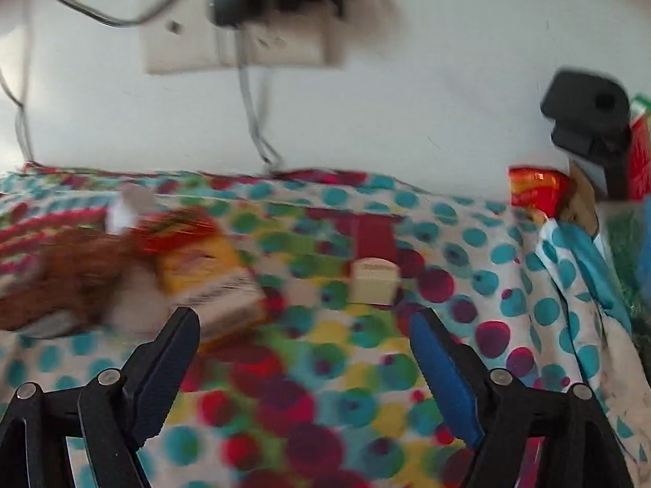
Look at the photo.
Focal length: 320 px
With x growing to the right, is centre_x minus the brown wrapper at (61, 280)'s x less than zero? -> no
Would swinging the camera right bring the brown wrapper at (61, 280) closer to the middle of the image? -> no
